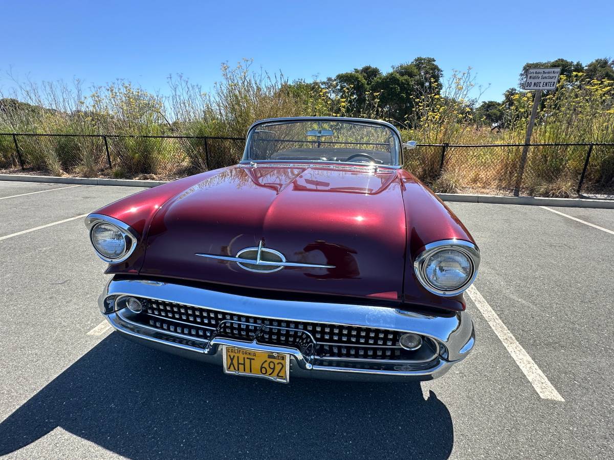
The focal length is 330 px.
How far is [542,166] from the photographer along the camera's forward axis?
7.32 meters

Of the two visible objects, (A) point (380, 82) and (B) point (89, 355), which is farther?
(A) point (380, 82)

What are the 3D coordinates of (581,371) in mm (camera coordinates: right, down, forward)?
(1636, 846, 1985)

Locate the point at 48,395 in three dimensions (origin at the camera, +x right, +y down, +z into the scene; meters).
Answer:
(-1.34, 0.86, 1.73)

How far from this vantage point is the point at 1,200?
6.24 metres

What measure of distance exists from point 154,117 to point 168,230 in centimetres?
900

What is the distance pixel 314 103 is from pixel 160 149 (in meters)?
4.31

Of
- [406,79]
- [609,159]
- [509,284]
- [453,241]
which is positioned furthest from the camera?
[406,79]

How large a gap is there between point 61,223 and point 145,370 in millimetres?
3873

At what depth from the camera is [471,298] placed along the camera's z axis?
2.90 metres

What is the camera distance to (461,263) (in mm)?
1437

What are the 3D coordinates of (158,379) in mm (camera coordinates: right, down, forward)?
(-832, 841, 1871)

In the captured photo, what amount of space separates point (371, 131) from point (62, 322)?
3020mm

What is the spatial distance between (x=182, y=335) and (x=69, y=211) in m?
5.11

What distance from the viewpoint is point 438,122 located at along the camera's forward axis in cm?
796

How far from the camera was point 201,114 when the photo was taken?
8.80 m

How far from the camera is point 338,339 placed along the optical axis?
4.99 feet

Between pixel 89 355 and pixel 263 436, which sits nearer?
pixel 263 436

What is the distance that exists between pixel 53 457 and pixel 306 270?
4.36ft

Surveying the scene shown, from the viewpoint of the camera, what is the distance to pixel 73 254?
3.58 meters

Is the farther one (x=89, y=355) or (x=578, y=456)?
(x=89, y=355)

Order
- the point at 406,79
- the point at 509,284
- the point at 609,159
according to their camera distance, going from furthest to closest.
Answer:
the point at 406,79 > the point at 609,159 > the point at 509,284

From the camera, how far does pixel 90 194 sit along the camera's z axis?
6926mm
